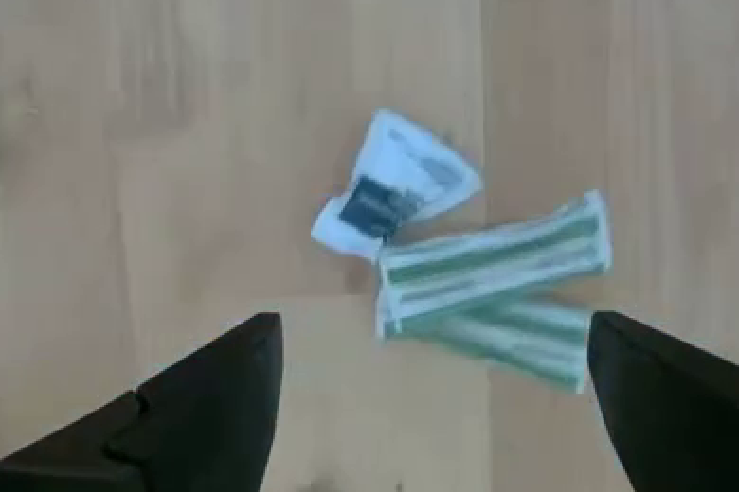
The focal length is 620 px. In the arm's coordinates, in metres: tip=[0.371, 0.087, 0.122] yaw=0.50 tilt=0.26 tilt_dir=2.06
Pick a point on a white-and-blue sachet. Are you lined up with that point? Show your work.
White-and-blue sachet: at (391, 193)
Spot straight below the gripper: (403, 247)
Error right in the image ~ -0.005 m
Error up in the image ~ 0.021 m
Image right, in the arm's axes = (cos(yaw), sin(yaw)) = (cos(0.50), sin(0.50)) = (0.878, 0.479)
Image up, in the arm's axes = (-sin(yaw), cos(yaw)) = (-0.479, 0.878)
Move = error right * image right + error up * image up = -0.005 * (0.878, 0.479) + 0.021 * (-0.479, 0.878) = (-0.014, 0.016) m
Target = tip + move = (0.371, 0.087) + (-0.014, 0.016) = (0.357, 0.103) m
Distance to move = sqrt((-0.014)**2 + 0.016**2) = 0.021 m
Lined up (within 0.02 m)? 0.021 >= 0.02, so no
